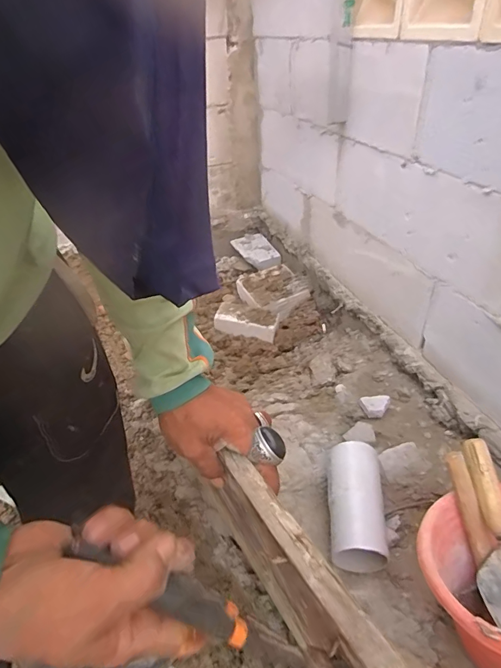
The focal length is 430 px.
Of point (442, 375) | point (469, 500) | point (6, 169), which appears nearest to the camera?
point (6, 169)

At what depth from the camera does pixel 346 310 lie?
1.210 m

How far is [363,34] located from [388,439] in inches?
33.96

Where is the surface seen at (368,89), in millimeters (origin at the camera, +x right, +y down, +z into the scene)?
(259, -535, 933)

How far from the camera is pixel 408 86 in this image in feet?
2.667

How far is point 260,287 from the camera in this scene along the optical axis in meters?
1.468

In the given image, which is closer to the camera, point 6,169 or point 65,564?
point 6,169

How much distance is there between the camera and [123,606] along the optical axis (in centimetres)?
23.7

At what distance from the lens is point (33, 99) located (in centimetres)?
16.0

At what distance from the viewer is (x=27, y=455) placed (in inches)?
17.34

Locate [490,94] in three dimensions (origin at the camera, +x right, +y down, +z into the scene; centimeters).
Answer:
(37.5, -37.4, 66.4)

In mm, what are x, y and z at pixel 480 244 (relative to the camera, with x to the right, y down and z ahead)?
(405, -159, 751)

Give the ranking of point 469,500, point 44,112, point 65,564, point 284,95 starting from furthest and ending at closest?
point 284,95
point 469,500
point 65,564
point 44,112

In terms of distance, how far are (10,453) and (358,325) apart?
0.934m

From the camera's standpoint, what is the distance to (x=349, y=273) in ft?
3.906

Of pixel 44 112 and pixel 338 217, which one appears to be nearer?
pixel 44 112

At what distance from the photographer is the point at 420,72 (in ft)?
2.546

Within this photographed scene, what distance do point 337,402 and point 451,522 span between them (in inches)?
16.15

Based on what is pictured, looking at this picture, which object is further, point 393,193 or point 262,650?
point 393,193

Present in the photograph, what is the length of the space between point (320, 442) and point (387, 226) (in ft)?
1.708

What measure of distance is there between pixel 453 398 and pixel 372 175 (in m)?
0.537

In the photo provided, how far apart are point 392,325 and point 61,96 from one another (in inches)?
39.18

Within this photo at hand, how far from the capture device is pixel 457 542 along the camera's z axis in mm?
626
